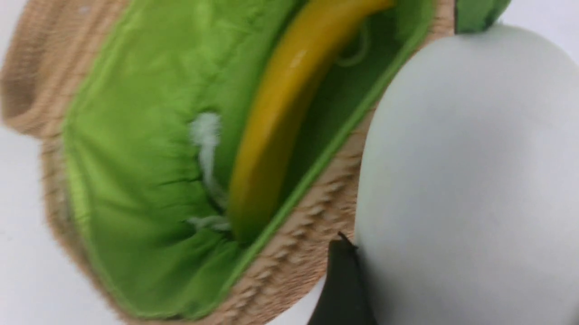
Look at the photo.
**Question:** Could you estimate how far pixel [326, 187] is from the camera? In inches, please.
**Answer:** 7 inches or so.

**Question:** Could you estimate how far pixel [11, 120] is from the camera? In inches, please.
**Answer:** 11 inches or so.

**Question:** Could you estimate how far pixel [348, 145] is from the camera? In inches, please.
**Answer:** 6 inches or so.

